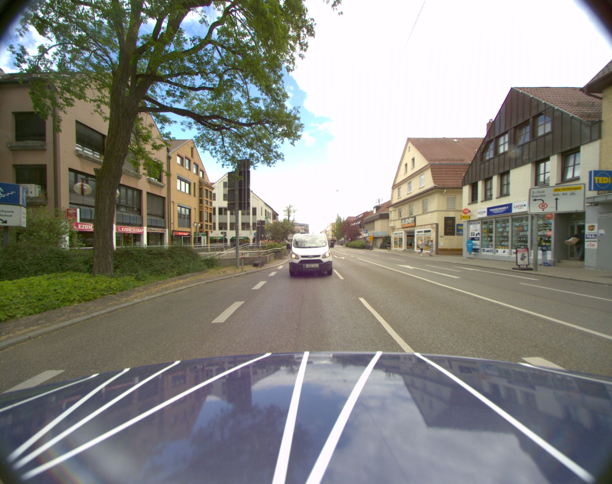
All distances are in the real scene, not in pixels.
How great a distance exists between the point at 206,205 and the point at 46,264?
973 inches

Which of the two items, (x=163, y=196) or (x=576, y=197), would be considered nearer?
(x=576, y=197)

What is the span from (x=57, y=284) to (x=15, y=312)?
2.06 meters

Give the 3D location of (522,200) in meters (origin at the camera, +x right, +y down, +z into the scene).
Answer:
(13.83, -2.84, 13.81)

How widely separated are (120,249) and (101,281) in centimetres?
364

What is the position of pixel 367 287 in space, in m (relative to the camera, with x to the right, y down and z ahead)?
(2.16, 1.53, 7.63)

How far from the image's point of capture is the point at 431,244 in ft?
70.5

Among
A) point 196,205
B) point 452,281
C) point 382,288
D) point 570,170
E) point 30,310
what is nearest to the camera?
point 30,310

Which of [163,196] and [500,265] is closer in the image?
[500,265]

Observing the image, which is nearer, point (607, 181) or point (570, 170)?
point (607, 181)

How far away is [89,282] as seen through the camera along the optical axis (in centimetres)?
619

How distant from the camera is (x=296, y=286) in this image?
8126 mm

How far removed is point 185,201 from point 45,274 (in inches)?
849

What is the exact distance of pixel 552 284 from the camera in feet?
26.9

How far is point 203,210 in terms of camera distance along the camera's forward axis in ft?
99.5

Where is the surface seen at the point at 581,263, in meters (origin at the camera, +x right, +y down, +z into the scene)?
(14.33, 1.01, 11.22)

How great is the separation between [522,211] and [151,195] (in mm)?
30209

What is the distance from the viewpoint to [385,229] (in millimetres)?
49009

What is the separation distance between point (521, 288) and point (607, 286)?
3355mm

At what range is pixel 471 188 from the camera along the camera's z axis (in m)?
18.2

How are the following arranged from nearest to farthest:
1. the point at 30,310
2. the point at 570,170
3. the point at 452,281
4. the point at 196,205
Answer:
the point at 30,310 < the point at 452,281 < the point at 570,170 < the point at 196,205

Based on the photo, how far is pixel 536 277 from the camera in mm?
9798

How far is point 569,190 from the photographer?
378 inches
